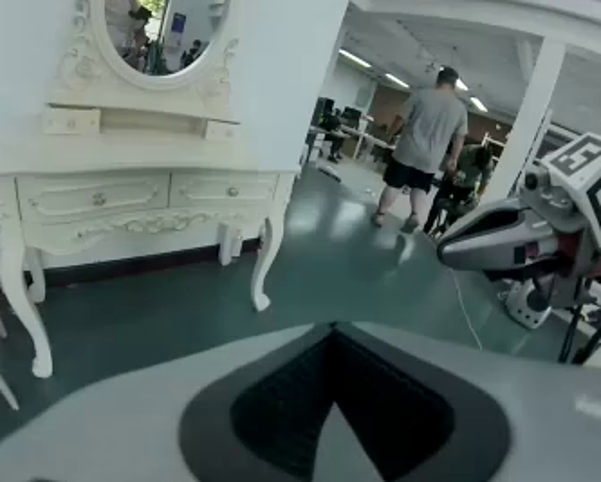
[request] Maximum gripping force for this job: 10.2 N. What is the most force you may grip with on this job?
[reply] I may grip with at most 10.2 N.
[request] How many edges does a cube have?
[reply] A cube has twelve edges.
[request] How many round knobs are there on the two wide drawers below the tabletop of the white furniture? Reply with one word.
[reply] Two
[request] Please tell me the depth of the surface at (329, 219) as seen from the camera. Give it in cm.
[reply] 270
[request] For this image, determine the depth of the dressing table near (138, 197). Give it in cm.
[reply] 73
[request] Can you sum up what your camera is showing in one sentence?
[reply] A cream dressing table with a mirror stands against a wall on a green floor, with people, desks and some robotic equipment in the room to the right.
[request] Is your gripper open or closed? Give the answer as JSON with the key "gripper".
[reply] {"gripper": "closed"}
[request] Is the surface at (358, 46) farther from the camera than the surface at (221, 248)?
[reply] Yes.
